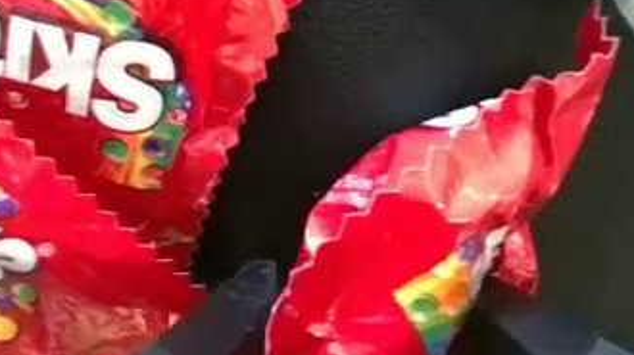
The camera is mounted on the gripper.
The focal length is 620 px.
<question>Which way is the small red packet near <421, 284> from the fingertips, left or right, and how far, in mm?</question>
<answer>Right by 4 mm.</answer>
<question>What's the range from the camera to the small red packet near <421, 284>?
[A] 12 mm [B] 78 mm [C] 41 mm [D] 22 mm</question>
<answer>B</answer>
